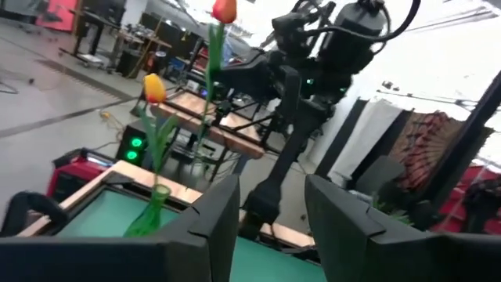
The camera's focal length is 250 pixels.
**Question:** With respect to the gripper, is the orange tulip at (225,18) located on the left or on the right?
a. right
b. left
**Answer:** b

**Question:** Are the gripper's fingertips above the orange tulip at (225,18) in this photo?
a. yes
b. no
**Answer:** b

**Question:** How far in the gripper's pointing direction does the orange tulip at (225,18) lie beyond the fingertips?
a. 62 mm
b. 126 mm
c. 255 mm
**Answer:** c

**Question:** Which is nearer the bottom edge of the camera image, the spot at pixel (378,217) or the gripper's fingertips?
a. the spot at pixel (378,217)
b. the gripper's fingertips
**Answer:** a

